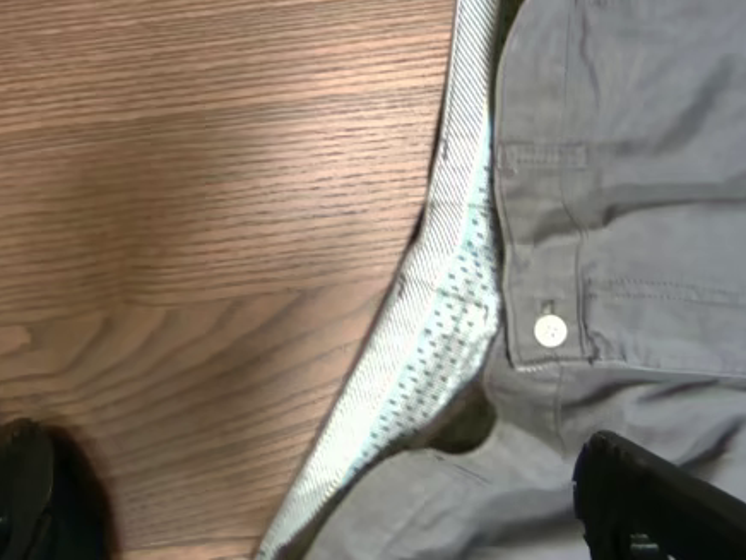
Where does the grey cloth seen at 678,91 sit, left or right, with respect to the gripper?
right

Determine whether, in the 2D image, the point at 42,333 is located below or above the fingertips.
above

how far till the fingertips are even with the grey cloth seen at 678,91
20.9 cm

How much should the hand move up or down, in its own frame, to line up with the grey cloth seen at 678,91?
2.4 cm up

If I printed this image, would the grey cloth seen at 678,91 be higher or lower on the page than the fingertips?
higher

